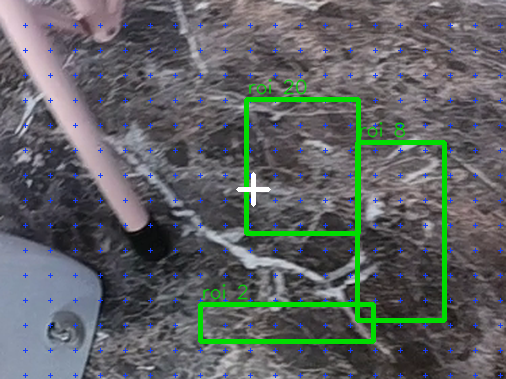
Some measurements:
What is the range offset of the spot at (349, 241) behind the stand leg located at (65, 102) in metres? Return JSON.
{"value_m": 0.065}
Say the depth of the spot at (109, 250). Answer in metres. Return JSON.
{"value_m": 0.251}
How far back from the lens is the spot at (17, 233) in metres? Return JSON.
{"value_m": 0.262}
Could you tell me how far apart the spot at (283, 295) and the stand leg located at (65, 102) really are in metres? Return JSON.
{"value_m": 0.139}
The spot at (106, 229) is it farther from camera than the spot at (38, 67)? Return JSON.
{"value": true}
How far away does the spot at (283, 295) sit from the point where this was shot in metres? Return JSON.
{"value_m": 0.230}
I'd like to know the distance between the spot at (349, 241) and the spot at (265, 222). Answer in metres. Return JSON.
{"value_m": 0.045}
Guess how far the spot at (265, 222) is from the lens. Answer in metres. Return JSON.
{"value_m": 0.245}
